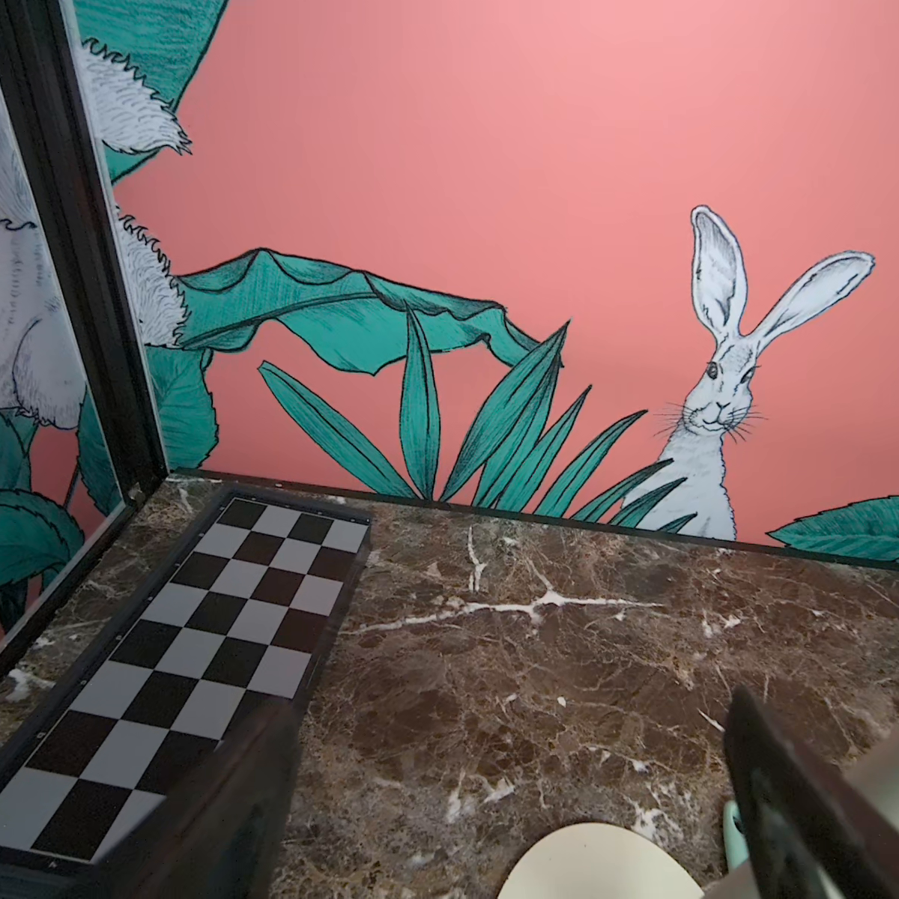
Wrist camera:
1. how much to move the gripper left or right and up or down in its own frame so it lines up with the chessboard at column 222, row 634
Left by 18 centimeters, down by 16 centimeters
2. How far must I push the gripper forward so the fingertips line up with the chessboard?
Approx. 17 centimeters
